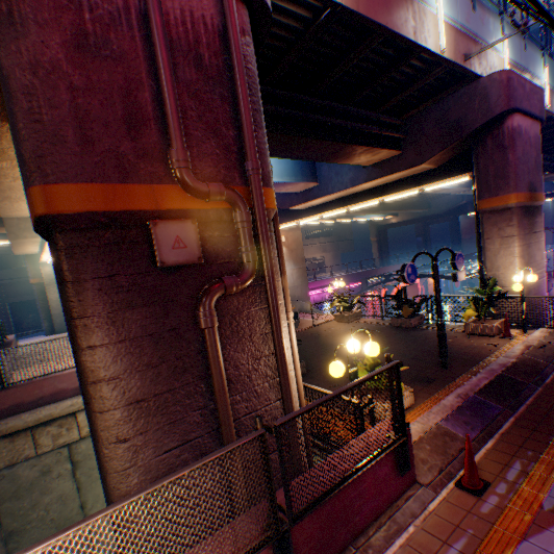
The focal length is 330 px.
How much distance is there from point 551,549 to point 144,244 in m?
6.30

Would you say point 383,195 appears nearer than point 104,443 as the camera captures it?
No

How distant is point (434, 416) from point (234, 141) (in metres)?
6.49

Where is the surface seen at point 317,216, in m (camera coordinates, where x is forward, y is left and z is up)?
(22.16, -2.73, 3.95)

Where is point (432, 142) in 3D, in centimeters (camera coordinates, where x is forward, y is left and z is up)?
(1350, -637, 544)

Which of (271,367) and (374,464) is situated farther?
(271,367)

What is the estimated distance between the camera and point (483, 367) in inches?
347

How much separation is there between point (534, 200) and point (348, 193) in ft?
28.4

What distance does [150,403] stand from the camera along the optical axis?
433 centimetres

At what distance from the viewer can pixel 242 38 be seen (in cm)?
534

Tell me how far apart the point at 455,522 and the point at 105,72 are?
7336 mm

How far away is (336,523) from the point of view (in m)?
4.09

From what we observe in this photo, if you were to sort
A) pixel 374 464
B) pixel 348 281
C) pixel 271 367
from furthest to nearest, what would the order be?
pixel 348 281, pixel 271 367, pixel 374 464

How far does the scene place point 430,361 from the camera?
9.84 m

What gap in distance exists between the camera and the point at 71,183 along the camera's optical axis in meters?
3.96

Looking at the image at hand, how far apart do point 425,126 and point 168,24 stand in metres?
12.1

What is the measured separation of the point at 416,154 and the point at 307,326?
958 centimetres

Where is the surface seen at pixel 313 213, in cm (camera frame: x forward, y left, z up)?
(2188, -249, 403)

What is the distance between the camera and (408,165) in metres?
14.5

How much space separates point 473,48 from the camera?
454 inches

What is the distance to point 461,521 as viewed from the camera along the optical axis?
14.1ft

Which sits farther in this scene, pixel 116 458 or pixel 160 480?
pixel 116 458

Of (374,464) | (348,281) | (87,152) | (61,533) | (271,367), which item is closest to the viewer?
(61,533)
